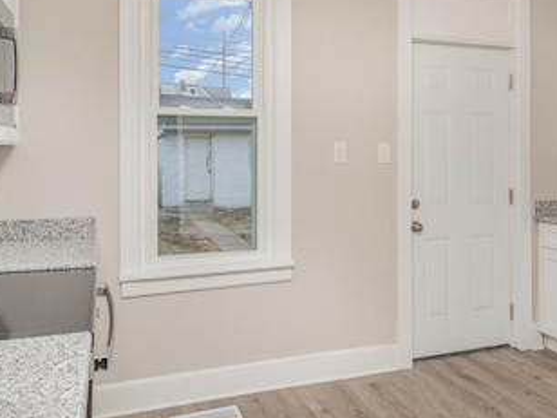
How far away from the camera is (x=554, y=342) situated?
362 centimetres

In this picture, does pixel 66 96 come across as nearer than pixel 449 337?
Yes

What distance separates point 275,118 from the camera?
3000 millimetres

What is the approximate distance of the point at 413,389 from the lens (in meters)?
3.09

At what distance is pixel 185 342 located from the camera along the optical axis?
297cm

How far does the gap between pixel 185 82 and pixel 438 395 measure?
7.33 feet

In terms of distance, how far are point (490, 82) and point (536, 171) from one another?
0.71 metres

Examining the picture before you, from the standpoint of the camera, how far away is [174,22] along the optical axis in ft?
9.40

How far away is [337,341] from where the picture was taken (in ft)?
10.7

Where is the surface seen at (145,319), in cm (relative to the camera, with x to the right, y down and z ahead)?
(-69, 57, 289)

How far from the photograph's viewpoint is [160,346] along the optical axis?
9.59 ft

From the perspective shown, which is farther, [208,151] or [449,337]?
[449,337]

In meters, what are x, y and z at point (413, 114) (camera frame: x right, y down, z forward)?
(0.87, -0.61, 3.33)

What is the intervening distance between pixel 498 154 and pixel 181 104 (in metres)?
2.16

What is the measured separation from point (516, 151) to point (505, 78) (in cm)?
51

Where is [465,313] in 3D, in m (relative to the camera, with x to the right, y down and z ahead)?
(1.26, 0.69, 3.57)

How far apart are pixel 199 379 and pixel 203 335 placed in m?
0.23

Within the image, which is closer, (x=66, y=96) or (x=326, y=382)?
(x=66, y=96)

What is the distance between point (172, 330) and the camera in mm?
2940

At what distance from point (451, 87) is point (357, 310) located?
61.8 inches

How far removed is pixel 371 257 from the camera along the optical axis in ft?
10.8
